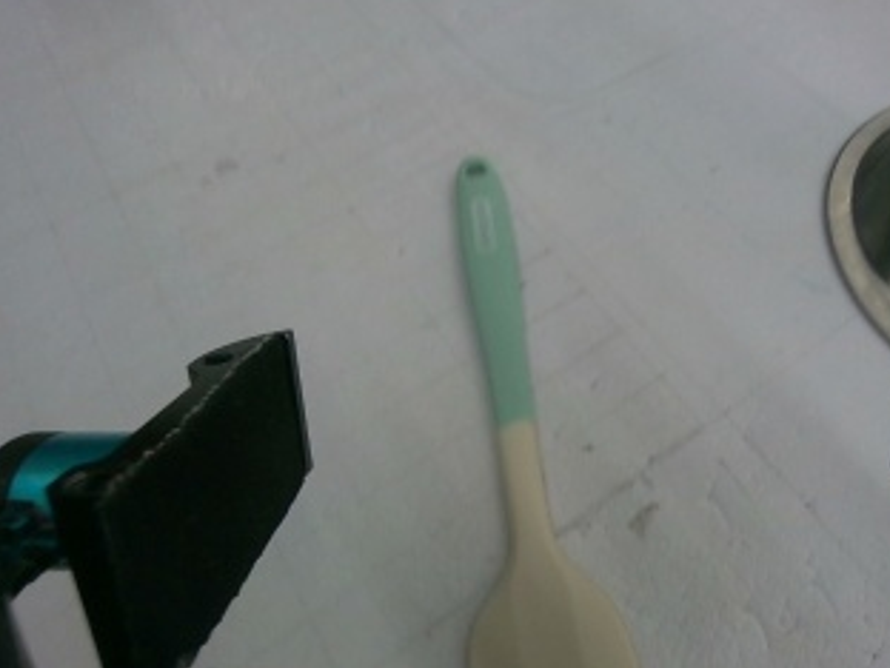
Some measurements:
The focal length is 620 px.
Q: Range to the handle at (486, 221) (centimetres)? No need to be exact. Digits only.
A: 22
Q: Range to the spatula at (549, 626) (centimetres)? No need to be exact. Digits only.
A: 15
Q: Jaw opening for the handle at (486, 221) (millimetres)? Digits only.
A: 16
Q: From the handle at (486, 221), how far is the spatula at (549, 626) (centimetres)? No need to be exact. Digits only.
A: 13
